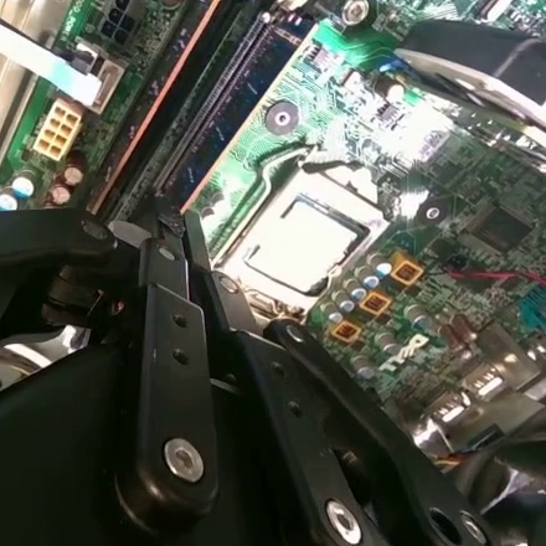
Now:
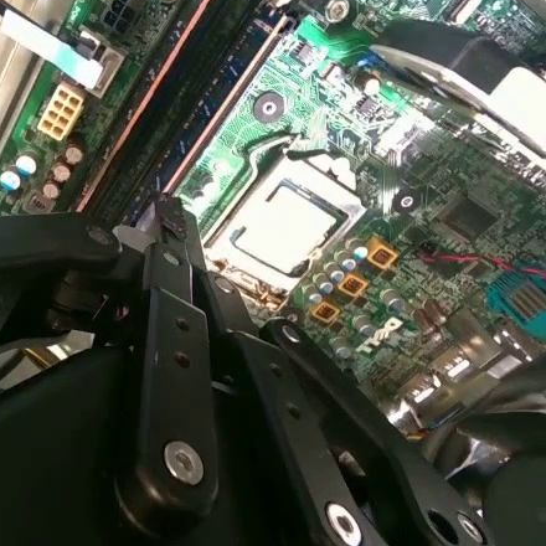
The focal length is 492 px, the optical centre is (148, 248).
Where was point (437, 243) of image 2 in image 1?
[466, 257]
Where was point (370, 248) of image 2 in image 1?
[394, 264]
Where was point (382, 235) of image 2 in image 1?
[406, 248]
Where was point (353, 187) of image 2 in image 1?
[374, 200]
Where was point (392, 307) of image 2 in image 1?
[418, 324]
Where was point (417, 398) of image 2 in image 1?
[445, 418]
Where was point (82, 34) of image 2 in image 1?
[78, 46]
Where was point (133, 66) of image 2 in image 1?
[134, 78]
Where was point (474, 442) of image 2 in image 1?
[513, 471]
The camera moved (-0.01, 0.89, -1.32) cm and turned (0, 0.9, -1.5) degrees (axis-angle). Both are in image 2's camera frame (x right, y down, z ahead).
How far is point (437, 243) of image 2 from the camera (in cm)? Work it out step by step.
Match in image 1: (466, 257)
Lens distortion: small
Without the rotation = (466, 257) rotated by (0, -0.9, 1.5) degrees = (455, 265)
Shift in y = 265 − 243 = 22 px
Pixels from centre = 265 − 248 = 17 px
Depth = (focal length × move down − pixels from centre × move ahead) / shift = (492 × 0.89 − 17 × (-1.32)) / 22 = (437.88 − (-22.44)) / 22 = 460.32 / 22 = 20.9 cm
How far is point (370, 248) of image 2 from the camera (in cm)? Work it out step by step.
Match in image 1: (394, 264)
Lens distortion: small
Without the rotation = (394, 264) rotated by (0, -0.9, 1.5) degrees = (384, 270)
Shift in y = 270 − 248 = 22 px
Pixels from centre = 270 − 248 = 22 px
Depth = (focal length × move down − pixels from centre × move ahead) / shift = (492 × 0.89 − 22 × (-1.32)) / 22 = (437.88 − (-29.04)) / 22 = 466.92 / 22 = 21.2 cm
